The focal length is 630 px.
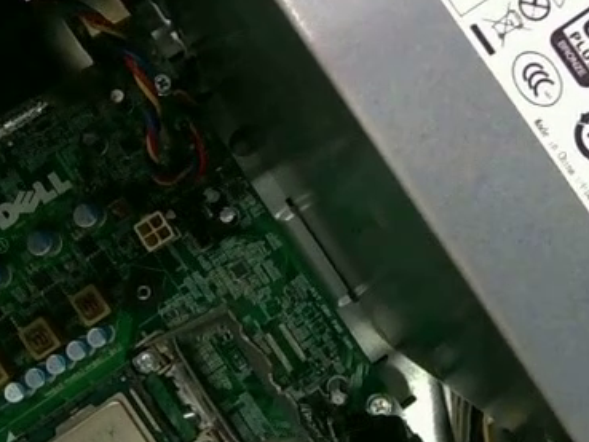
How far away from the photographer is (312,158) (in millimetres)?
133

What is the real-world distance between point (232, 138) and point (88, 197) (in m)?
0.05

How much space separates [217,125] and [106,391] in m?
0.10

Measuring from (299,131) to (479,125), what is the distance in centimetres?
5.1

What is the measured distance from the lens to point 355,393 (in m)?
0.22

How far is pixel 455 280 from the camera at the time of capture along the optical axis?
84 millimetres

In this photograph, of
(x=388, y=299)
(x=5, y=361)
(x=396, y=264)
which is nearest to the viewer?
(x=396, y=264)

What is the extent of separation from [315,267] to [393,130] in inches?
5.82

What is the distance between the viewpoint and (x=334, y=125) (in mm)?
94

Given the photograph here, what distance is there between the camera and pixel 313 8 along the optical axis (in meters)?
0.08

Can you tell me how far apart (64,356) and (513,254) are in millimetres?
170

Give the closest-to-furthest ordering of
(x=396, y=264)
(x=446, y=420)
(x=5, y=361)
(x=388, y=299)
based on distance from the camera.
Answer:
1. (x=396, y=264)
2. (x=388, y=299)
3. (x=5, y=361)
4. (x=446, y=420)

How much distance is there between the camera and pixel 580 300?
0.261ft

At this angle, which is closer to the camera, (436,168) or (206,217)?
(436,168)

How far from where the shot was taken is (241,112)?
7.97 inches

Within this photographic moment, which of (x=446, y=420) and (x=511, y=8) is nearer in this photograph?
(x=511, y=8)

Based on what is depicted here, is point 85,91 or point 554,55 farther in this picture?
point 85,91

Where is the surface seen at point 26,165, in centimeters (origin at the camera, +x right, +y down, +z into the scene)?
(-9.0, -1.9, 21.6)

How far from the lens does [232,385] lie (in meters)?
0.22

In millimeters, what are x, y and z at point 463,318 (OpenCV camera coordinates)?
(25, 14, 93)

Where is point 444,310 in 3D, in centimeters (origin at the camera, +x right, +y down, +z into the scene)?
(2.5, 1.5, 10.3)

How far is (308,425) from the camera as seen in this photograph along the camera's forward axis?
21.8cm

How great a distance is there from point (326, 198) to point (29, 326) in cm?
11.3
